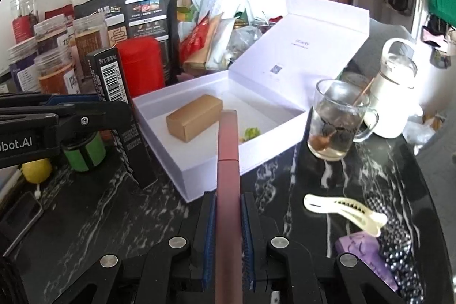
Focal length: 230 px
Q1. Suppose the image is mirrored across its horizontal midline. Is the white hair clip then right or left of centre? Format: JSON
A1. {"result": "right"}

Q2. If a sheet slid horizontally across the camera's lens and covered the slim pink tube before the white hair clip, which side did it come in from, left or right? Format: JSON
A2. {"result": "left"}

